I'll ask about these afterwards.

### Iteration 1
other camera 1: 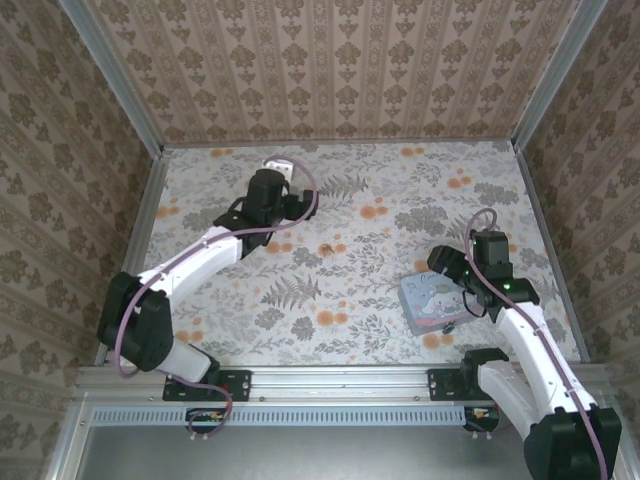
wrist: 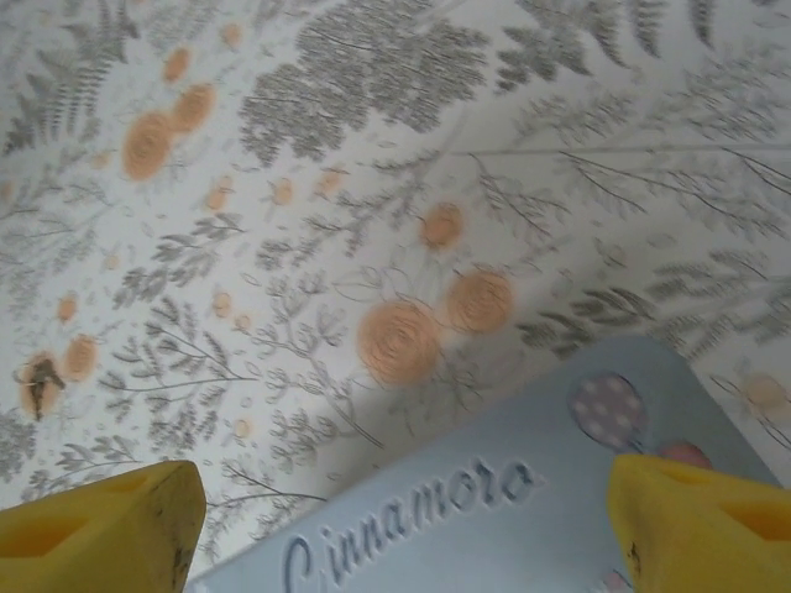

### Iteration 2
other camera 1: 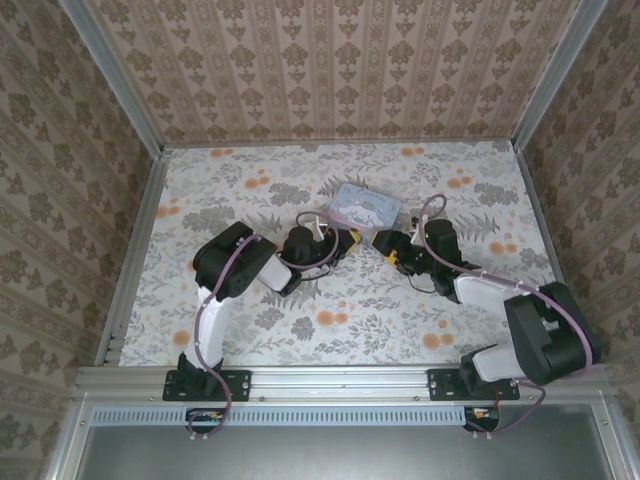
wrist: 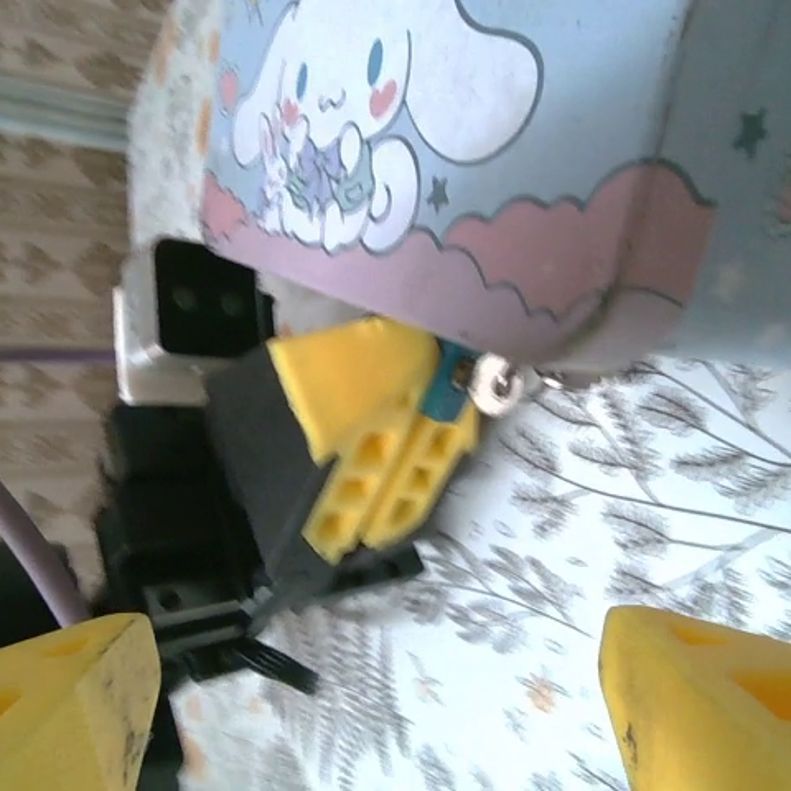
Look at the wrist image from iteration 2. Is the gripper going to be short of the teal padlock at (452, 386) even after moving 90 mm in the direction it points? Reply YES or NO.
NO
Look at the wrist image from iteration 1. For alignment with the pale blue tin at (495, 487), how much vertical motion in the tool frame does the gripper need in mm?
Should be 22 mm down.
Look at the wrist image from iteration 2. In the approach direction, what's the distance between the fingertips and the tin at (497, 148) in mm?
31 mm more.
